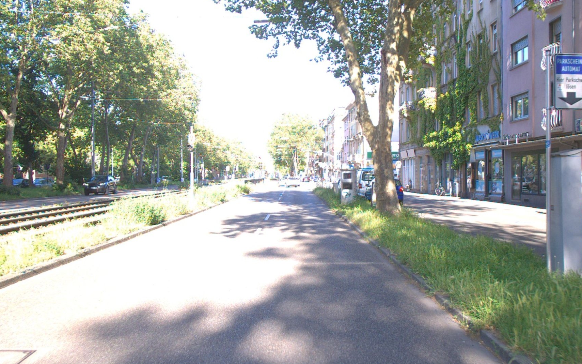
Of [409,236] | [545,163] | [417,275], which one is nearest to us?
[417,275]

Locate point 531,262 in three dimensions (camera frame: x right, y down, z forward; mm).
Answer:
(3505, 1118, 7939)

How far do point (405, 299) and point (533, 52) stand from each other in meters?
24.8

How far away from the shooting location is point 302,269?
9365mm

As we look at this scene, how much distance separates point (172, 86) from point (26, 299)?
65122 millimetres

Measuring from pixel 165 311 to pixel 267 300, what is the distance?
4.17ft

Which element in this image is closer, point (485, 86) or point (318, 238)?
point (318, 238)

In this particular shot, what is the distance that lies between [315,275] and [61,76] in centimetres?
5192

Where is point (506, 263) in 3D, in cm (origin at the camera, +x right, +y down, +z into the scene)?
(310, 112, 783)

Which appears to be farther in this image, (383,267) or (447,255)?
(383,267)

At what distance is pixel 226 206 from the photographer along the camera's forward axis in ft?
94.6

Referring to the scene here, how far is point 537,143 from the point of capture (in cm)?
2691

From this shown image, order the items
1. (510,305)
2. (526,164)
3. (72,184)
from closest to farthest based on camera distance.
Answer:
(510,305) < (526,164) < (72,184)

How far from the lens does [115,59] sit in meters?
42.1

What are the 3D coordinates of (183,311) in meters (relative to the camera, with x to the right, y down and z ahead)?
(-1.26, 1.45, 6.55)

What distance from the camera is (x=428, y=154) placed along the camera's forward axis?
50.4 m

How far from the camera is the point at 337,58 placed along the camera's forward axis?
78.8 feet

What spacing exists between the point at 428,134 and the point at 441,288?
42657mm

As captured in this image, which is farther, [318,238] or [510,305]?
[318,238]

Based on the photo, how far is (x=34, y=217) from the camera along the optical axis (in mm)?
23736

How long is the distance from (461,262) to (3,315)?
5.81 meters

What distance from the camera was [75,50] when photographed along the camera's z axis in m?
36.2

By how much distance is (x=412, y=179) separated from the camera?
55641 millimetres
